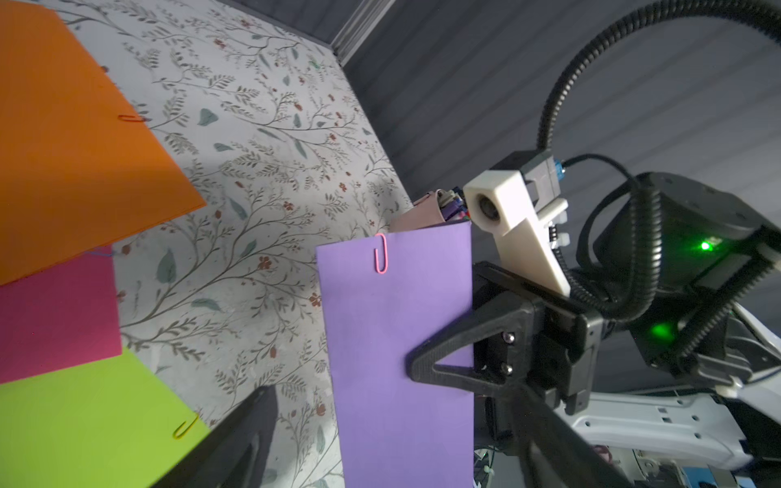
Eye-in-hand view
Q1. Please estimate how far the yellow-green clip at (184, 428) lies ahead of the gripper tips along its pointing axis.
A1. 6.8 cm

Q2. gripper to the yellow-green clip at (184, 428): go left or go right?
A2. left

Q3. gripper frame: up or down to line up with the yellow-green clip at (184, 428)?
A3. down

